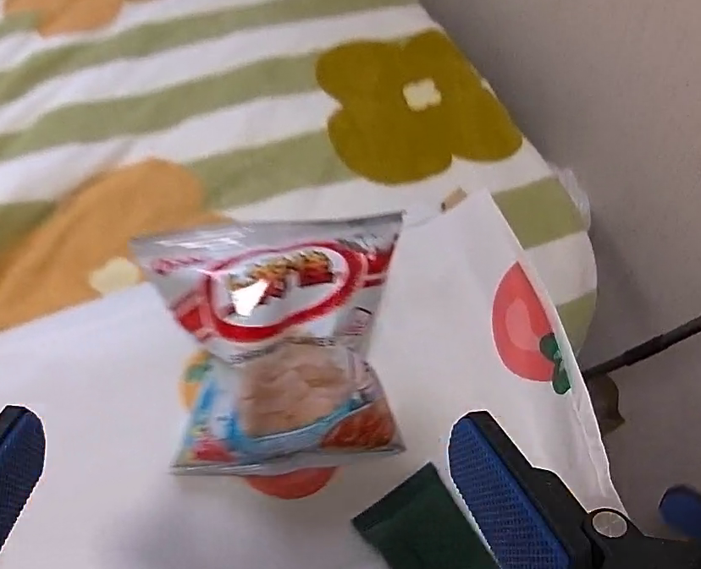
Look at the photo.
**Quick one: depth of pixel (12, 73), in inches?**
Approximately 22.5 in.

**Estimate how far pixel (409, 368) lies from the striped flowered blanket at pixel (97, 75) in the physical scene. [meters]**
Approximately 0.582 m.

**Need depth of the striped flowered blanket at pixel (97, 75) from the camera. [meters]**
Approximately 0.604 m.

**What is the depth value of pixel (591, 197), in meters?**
Approximately 0.744 m.

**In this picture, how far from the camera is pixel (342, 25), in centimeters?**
Approximately 73.0 cm.

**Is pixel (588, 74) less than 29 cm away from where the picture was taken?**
Nope.

